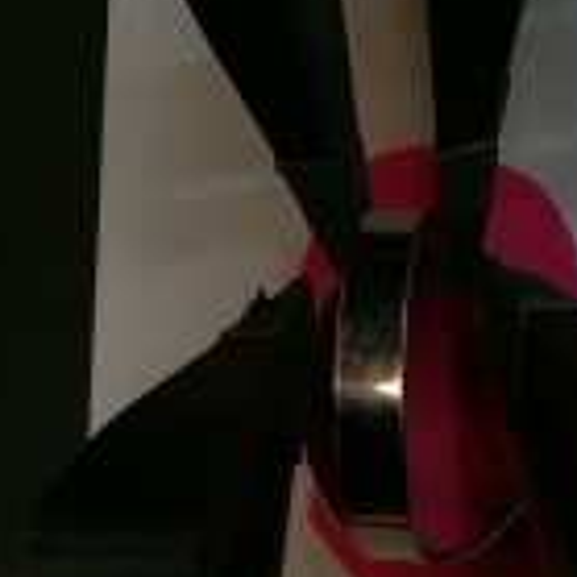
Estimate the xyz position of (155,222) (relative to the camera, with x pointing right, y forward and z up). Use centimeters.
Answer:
(-3.8, 19.4, 1.5)

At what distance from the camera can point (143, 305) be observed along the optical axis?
191 millimetres

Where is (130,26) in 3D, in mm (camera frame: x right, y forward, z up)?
(-49, 207, 62)

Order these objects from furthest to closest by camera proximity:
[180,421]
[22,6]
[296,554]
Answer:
[22,6]
[296,554]
[180,421]

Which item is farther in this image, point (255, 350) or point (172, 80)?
point (172, 80)

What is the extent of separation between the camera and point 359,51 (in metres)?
0.179

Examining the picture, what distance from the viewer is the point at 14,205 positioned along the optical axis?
213 millimetres

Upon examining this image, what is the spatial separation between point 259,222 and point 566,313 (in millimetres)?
94

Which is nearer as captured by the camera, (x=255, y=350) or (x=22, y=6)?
(x=255, y=350)

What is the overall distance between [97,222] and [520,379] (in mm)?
131

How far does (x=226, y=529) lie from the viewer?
0.266 ft

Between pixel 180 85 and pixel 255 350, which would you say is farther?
pixel 180 85

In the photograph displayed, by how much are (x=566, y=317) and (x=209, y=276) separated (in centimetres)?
10.4

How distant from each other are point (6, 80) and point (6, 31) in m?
0.014

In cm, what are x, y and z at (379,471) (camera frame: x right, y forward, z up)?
(1.6, 11.2, -2.3)

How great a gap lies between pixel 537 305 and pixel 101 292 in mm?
128

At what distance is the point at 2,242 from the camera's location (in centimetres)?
21.2

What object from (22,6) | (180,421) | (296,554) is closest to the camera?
(180,421)

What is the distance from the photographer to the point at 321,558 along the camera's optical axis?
16.3cm

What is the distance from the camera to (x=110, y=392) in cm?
19.0

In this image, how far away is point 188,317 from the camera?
18.5cm

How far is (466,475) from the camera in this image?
13.7 centimetres

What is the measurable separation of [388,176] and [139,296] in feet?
0.251
